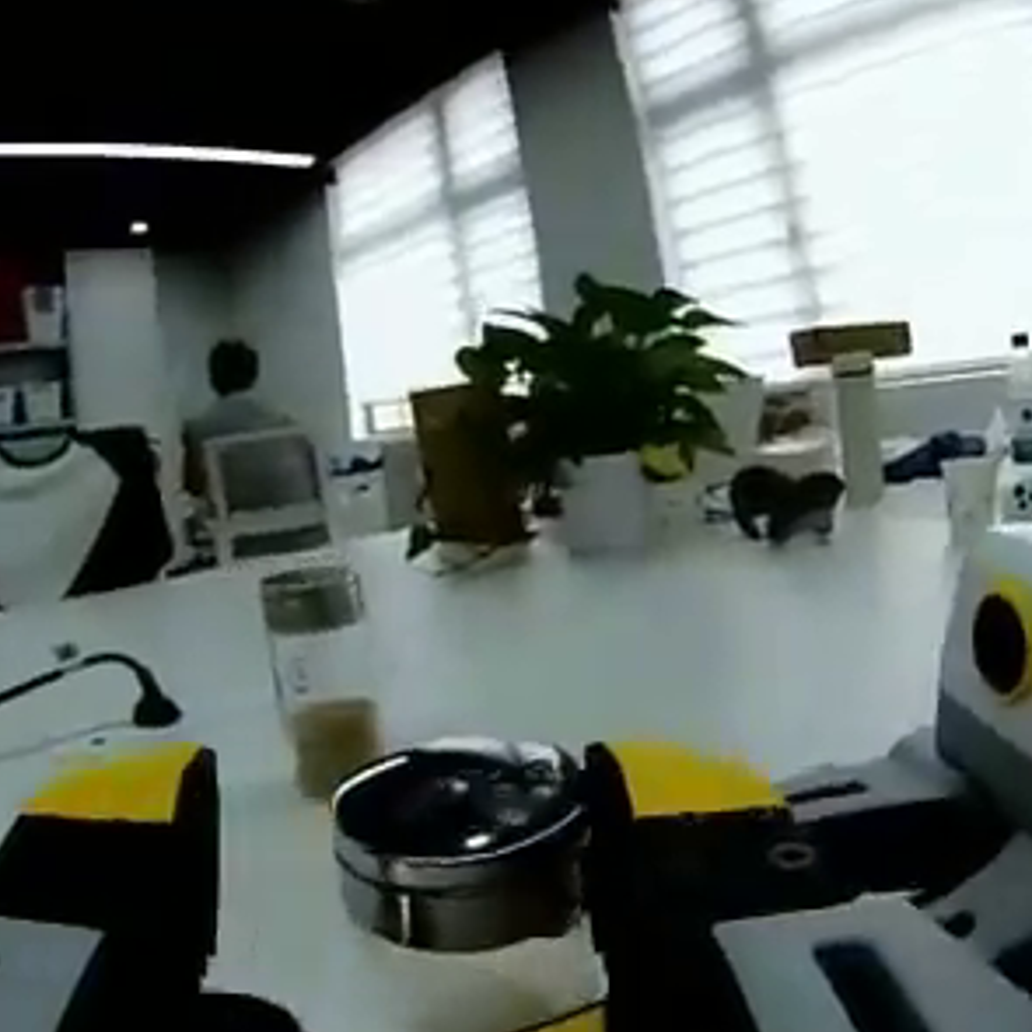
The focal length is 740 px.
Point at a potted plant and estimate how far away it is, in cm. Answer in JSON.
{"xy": [606, 390], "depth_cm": 91.3}
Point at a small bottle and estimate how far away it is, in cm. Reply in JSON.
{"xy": [1026, 390], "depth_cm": 77.7}
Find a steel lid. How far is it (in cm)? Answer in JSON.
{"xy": [442, 816], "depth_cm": 12.4}
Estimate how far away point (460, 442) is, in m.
1.115
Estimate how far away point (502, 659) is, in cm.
57.2
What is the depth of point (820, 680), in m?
0.407
